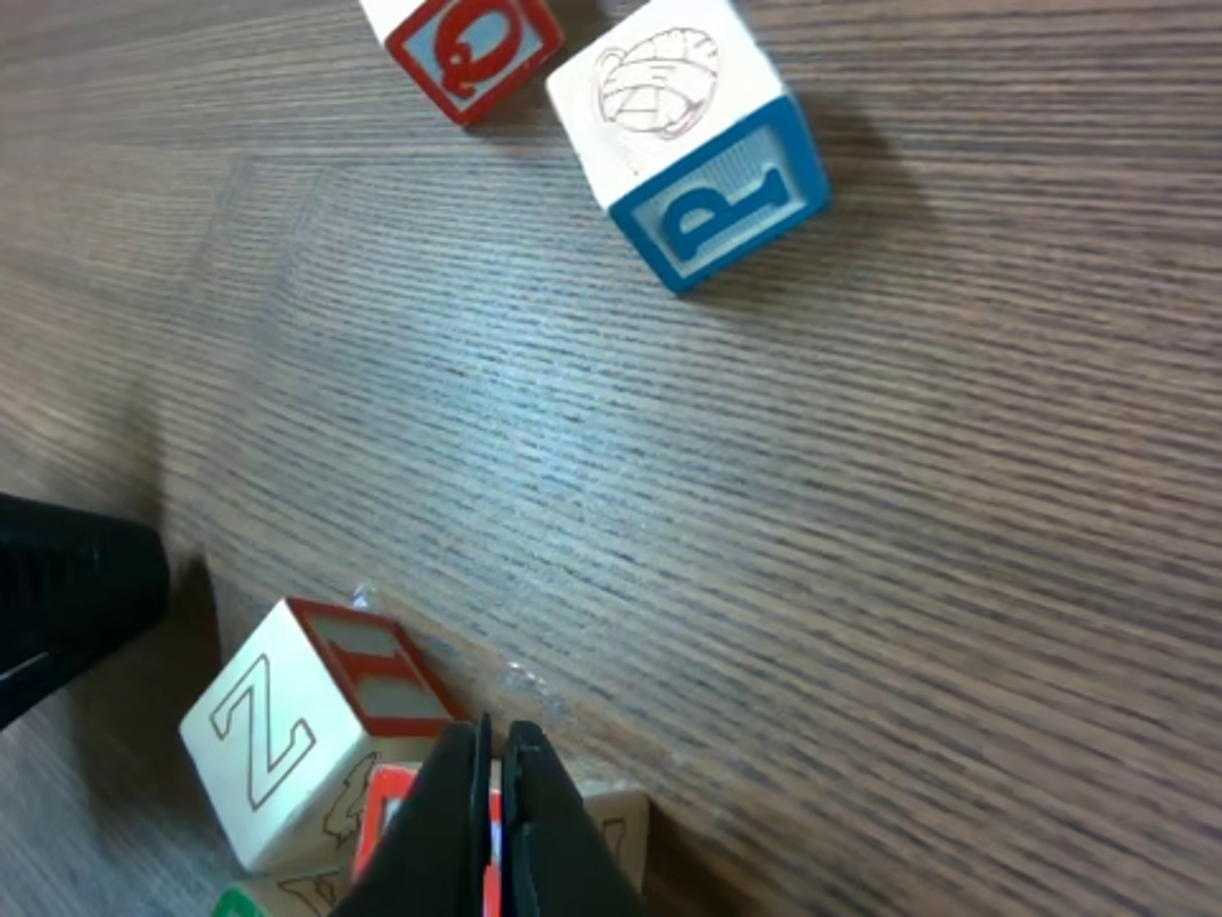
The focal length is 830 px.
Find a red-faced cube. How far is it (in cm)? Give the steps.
Location: (324, 704)
Opposite edges: (226, 836), (396, 626)
Span in the image = √((396 - 226)² + (836 - 626)²) = 270 px
Real span ≈ 4.3 cm
Distance = focal length × real span / span in the image = 830 × 4.3 / 270 = 13.2 cm
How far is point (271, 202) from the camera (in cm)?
21.4
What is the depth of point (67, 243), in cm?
26.8
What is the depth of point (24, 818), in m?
0.199
